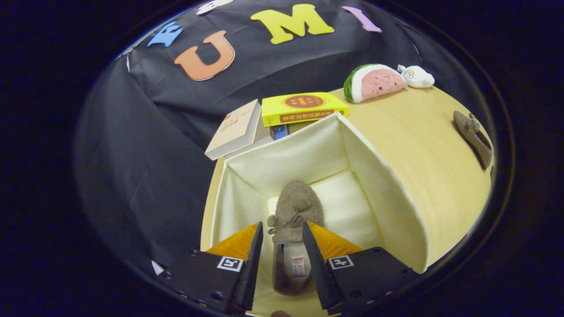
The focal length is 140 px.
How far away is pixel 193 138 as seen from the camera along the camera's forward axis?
78.1 centimetres

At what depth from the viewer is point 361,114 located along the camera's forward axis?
398 millimetres

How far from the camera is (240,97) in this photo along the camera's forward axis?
0.652 m

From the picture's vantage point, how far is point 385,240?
14.1cm

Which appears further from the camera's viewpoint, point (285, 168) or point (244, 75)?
point (244, 75)

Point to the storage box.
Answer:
(388, 193)

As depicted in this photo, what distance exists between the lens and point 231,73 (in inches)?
21.49

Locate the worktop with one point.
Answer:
(432, 149)

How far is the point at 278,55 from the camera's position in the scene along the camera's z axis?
0.502 metres

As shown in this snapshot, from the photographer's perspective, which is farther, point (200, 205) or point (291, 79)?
point (200, 205)

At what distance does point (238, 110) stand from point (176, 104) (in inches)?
18.73

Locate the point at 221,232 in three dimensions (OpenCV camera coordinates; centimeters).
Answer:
(-8.0, 10.1, 14.0)

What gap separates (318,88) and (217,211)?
768 mm

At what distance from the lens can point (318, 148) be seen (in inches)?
8.39

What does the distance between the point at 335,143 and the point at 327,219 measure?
0.156 meters

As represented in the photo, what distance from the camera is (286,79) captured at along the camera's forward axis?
609 mm

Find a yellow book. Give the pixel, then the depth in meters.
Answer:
(302, 107), 0.389 meters

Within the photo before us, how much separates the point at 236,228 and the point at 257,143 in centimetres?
28.4

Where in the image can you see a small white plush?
[417, 76]

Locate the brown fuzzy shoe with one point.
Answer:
(294, 211)

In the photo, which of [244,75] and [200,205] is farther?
[200,205]

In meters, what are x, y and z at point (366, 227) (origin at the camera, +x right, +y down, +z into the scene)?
(0.134, 0.129, 0.183)

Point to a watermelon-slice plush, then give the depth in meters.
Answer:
(374, 82), 0.352 meters
